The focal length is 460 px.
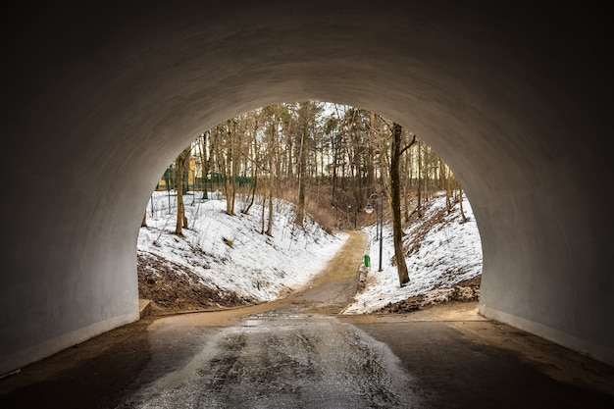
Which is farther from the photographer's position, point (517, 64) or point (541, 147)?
point (541, 147)

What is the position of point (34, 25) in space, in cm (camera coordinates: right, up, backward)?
(-205, 134, -346)

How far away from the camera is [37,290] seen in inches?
205

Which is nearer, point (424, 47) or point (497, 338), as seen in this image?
point (424, 47)

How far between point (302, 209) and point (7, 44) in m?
32.0

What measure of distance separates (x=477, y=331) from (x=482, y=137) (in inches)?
124

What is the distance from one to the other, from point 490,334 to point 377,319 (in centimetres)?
303

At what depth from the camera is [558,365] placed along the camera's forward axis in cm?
532

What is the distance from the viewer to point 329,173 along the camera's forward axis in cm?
6612

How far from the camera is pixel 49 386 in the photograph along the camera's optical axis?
181 inches

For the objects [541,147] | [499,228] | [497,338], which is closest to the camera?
[541,147]

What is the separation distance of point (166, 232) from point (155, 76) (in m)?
14.8

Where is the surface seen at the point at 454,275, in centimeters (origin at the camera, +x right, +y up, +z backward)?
(494, -236, -1538)

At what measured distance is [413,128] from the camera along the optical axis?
31.6 feet

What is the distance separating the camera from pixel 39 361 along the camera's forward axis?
209 inches

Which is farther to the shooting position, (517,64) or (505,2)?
(517,64)

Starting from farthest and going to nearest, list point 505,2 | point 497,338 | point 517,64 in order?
point 497,338
point 517,64
point 505,2

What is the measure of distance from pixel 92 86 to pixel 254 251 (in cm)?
1936

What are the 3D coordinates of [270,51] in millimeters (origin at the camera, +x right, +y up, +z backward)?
(-482, 2003, -6016)

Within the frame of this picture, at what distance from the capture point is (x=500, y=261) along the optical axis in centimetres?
841

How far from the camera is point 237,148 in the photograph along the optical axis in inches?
1075

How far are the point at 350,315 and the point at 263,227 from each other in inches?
661

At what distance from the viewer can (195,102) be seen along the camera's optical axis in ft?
24.0
